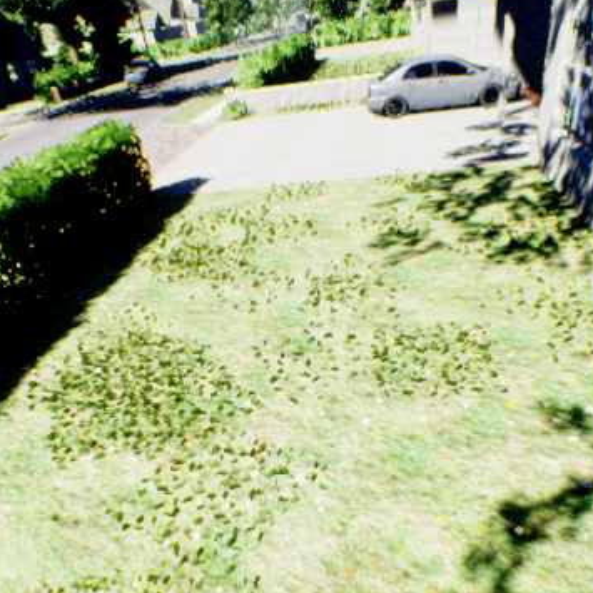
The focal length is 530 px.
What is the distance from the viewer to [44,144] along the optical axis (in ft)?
81.4

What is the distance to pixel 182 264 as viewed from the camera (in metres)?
9.89

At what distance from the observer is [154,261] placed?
10105 millimetres

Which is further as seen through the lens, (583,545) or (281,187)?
(281,187)

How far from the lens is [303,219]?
11336mm

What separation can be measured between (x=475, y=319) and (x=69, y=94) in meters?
41.7

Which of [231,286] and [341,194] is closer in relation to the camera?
[231,286]

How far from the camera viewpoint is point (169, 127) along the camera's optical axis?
79.2 ft

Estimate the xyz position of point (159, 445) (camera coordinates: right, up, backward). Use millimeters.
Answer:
(-1446, -1577, -5446)

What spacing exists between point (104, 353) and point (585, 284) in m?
6.56

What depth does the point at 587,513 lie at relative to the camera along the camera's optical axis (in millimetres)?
4061

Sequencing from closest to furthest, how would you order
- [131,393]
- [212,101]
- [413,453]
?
[413,453] → [131,393] → [212,101]

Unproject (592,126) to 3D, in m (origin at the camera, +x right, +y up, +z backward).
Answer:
(5.11, 2.86, -9.89)

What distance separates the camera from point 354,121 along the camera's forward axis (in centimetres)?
1996

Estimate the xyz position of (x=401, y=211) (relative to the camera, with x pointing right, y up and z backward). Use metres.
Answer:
(2.08, 1.61, -11.02)

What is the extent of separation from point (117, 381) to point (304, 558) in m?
3.70

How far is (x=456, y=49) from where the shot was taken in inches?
1077

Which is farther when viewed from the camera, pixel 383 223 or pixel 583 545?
pixel 383 223

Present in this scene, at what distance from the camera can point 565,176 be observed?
1049 centimetres

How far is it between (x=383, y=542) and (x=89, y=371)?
451cm

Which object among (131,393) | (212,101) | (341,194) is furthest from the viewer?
(212,101)

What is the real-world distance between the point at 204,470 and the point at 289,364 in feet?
6.26

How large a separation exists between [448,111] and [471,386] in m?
15.7
